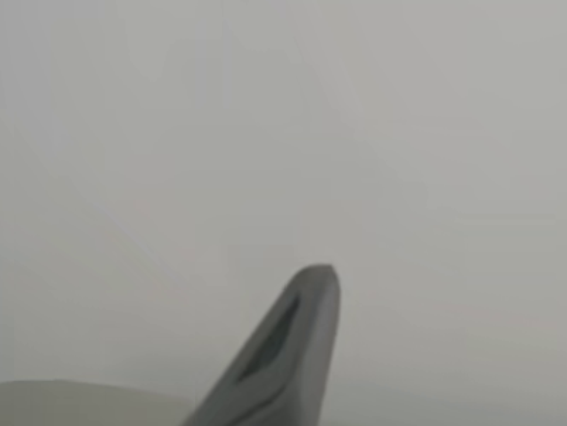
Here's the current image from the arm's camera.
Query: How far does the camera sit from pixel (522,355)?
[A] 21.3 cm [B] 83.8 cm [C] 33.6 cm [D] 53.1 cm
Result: D
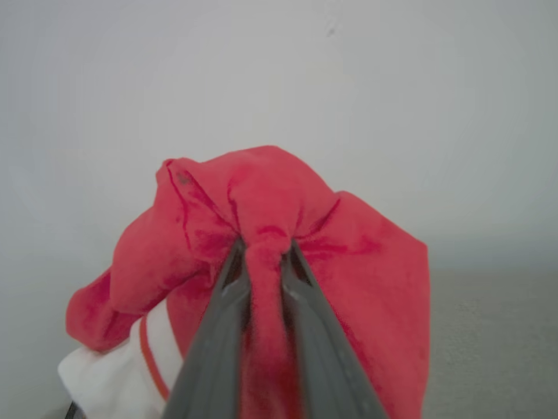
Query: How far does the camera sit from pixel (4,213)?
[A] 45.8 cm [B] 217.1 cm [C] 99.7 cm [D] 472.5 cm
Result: A
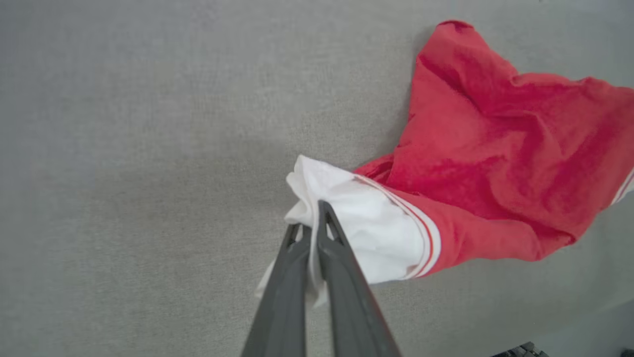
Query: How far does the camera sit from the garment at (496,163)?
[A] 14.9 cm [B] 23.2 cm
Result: B
